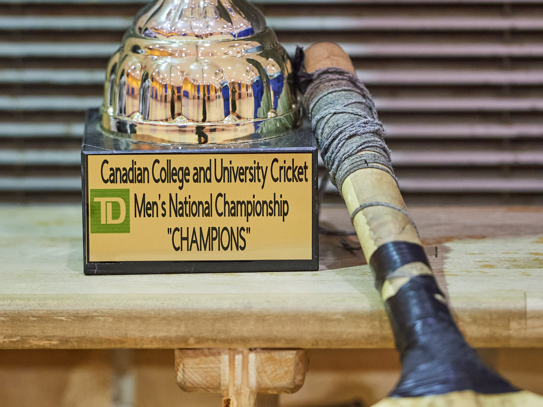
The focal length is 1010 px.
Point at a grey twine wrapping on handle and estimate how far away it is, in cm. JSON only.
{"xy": [345, 125], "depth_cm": 67.0}
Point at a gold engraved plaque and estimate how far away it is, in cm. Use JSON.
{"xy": [198, 211], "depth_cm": 66.1}
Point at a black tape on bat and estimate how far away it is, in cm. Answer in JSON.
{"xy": [429, 333], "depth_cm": 57.2}
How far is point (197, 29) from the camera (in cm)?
67.4
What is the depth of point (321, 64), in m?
0.74
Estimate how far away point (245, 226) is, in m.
0.67
